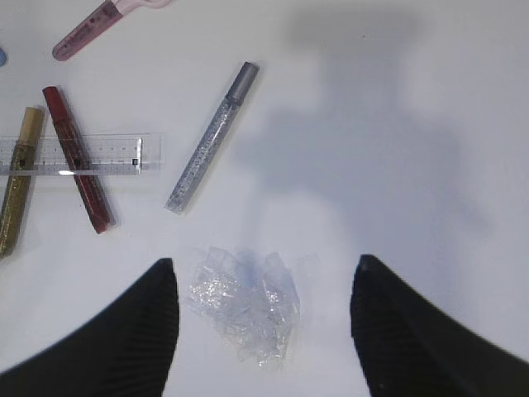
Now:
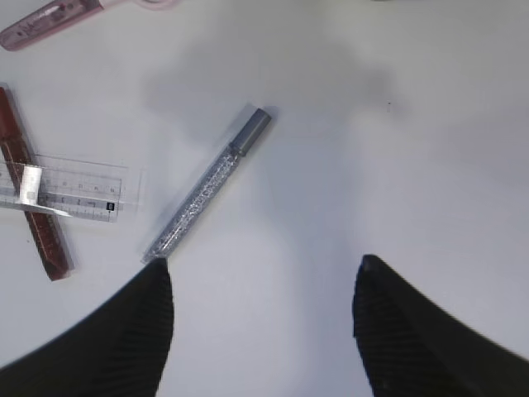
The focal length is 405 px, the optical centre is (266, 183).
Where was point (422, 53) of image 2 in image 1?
out of view
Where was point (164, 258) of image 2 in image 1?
[184, 203]
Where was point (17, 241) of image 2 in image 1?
[72, 206]
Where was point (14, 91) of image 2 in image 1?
[65, 90]
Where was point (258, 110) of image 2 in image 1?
[245, 63]
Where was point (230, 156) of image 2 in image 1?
[226, 106]
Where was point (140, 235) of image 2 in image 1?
[163, 187]
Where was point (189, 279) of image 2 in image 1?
[208, 220]
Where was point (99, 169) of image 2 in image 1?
[128, 137]
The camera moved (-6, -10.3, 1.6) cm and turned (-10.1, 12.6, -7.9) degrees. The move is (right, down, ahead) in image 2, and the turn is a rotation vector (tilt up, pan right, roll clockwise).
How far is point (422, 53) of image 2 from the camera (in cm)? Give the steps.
Match in image 1: out of view, so can't triangulate
Depth ~ 27.7 cm
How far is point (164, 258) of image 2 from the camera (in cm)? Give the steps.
Match in image 1: (184, 203)
Lens distortion: small
With the camera's turn undone = (184, 203) rotated by (10.1, -12.6, 7.9) degrees = (87, 111)
Disparity in y = 111 - 258 = -147 px
Pixels from centre = 111 - 183 = -72 px
Depth = (focal length * move down - pixels from centre * move ahead) / disparity = (405 * (-10.3) - (-72) * 1.6) / (-147) = (-4171.5 - (-115.2)) / (-147) = -4056.3 / (-147) = 27.6 cm
